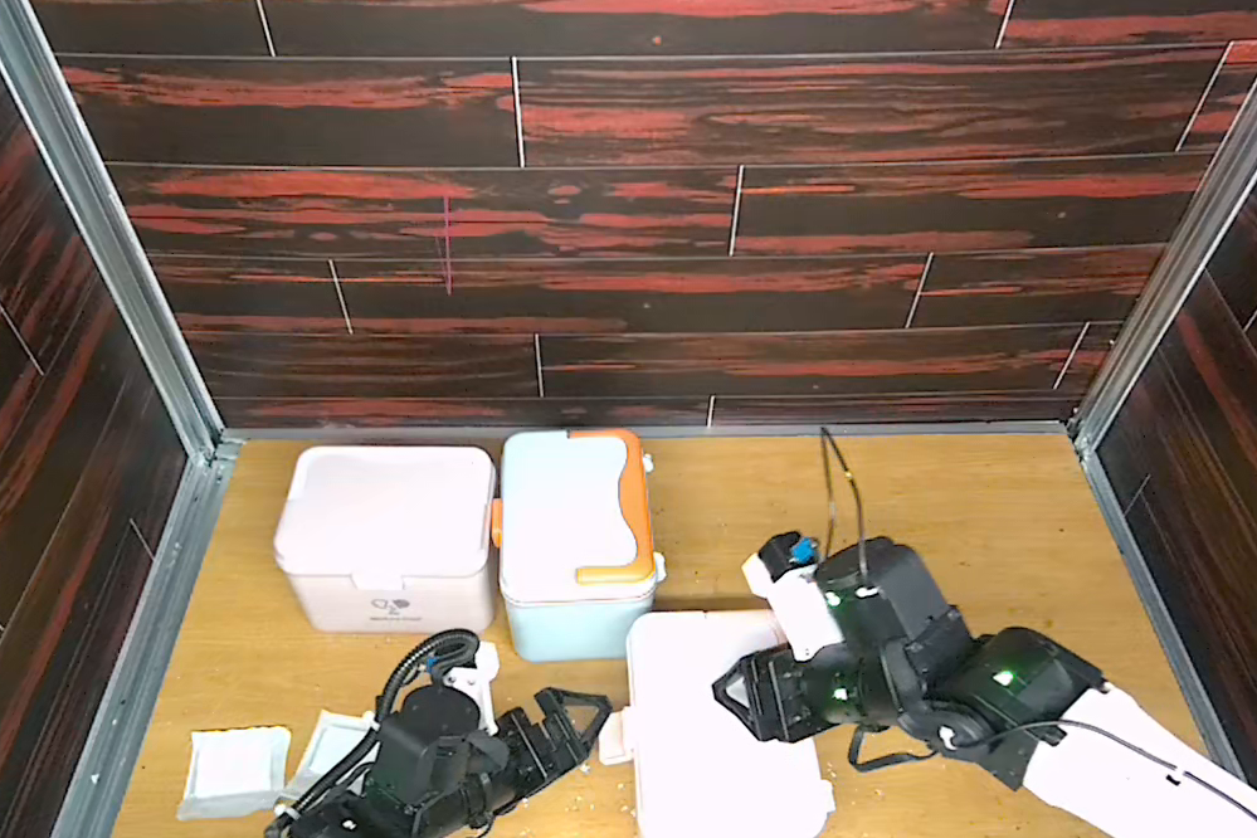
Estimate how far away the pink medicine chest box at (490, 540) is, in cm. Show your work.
Physical size ≈ 19.1 cm
Edge pixels: (488, 627), (493, 452)
Size in the image = sqrt((493 - 488)^2 + (627 - 452)^2) = 175 px
Focal length ≈ 920 px
Depth = focal length * physical size / size in the image = 920 * 19.1 / 175 = 100.4 cm
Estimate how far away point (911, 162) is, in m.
0.947
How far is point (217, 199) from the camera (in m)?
0.980
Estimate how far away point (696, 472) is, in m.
1.179
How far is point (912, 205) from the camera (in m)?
0.979
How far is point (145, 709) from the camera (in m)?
0.995
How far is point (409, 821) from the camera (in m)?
0.641
